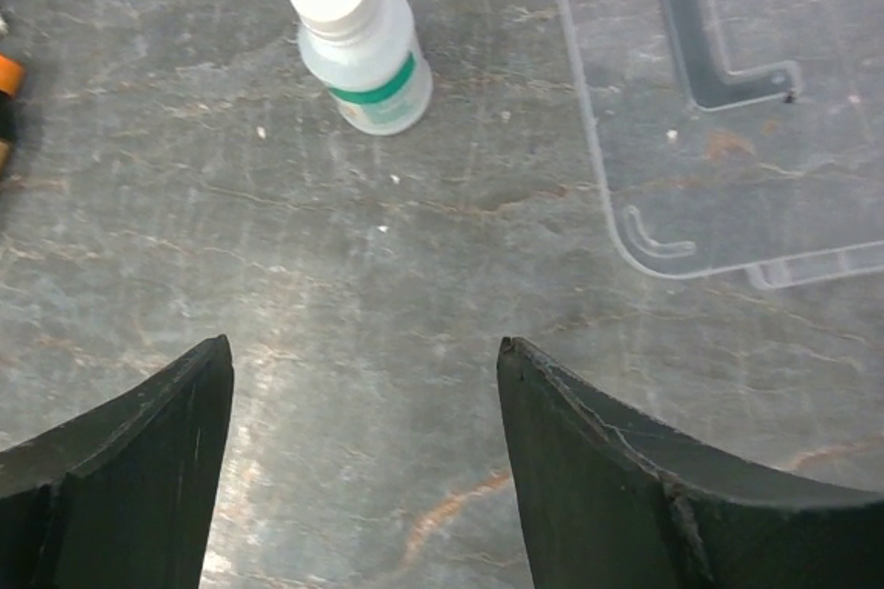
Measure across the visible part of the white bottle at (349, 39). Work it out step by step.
True span: about 4.4 cm
Edges: (301, 55), (412, 20)
Span in the image = sqrt((412 - 301)^2 + (55 - 20)^2) = 116 px
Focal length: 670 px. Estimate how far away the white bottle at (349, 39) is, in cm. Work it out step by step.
Depth = focal length * true span / span in the image = 670 * 4.4 / 116 = 25.4 cm
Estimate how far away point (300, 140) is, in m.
0.325
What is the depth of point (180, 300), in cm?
32.9
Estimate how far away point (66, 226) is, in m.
0.347
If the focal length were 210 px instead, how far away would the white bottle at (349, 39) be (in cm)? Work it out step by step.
Depth = focal length * true span / span in the image = 210 * 4.4 / 116 = 8.0 cm
